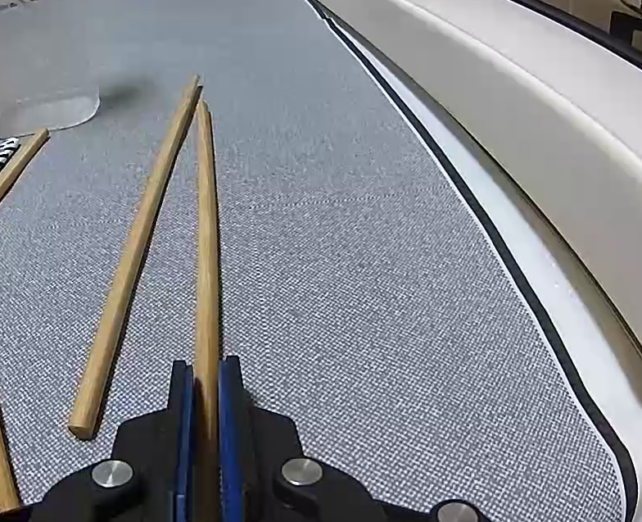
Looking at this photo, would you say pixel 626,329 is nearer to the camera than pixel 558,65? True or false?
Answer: true
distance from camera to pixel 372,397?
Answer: 13.0 centimetres
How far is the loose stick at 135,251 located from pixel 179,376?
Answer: 7.3 centimetres
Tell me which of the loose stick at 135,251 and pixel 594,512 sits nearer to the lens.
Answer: pixel 594,512
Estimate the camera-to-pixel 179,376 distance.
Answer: 11.2 centimetres
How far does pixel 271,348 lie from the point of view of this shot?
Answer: 14.2 centimetres
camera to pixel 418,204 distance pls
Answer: 19.6 centimetres
